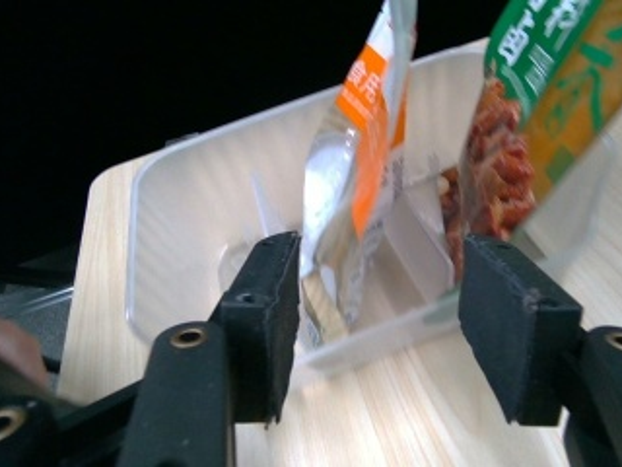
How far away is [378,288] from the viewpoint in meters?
0.28

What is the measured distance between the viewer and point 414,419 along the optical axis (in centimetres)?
21.9

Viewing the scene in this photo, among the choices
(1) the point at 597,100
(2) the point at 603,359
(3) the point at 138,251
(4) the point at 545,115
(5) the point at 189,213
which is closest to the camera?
(2) the point at 603,359

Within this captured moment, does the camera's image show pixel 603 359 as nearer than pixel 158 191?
Yes

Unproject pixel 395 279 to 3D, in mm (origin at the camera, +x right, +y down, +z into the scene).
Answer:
(57, 30, 279)

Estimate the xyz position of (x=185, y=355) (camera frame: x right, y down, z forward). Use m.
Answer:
(-0.019, 0.018, 0.065)

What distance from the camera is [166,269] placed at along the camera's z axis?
0.24 m

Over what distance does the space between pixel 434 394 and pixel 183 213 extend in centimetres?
19.1

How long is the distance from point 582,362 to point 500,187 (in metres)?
0.15

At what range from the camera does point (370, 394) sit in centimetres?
23.4

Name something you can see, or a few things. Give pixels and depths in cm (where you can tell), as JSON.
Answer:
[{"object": "green-and-orange packet", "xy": [551, 88], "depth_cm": 17.3}, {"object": "orange-and-white packet", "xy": [356, 166]}, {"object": "bin", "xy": [181, 205], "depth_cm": 28.3}]

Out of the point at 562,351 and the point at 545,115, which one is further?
the point at 545,115

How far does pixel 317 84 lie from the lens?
961 mm

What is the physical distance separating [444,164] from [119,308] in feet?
0.87

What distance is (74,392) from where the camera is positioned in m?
0.28

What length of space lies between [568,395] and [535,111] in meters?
0.15

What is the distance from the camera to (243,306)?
7.1 cm

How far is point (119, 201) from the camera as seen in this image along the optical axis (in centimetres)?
40.1
